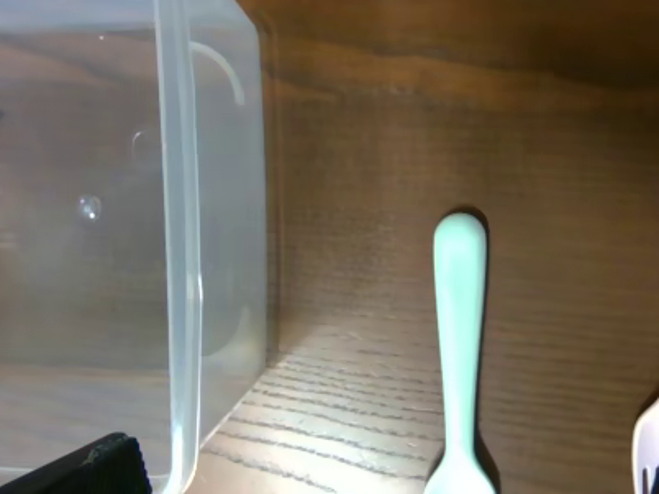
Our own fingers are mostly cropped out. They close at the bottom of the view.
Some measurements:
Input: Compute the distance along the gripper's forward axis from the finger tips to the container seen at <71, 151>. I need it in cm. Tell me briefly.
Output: Still 17.8 centimetres.
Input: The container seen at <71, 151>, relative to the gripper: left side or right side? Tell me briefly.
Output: left
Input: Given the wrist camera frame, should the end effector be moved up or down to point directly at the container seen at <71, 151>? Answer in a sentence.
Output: Head up to aim at the container seen at <71, 151>.
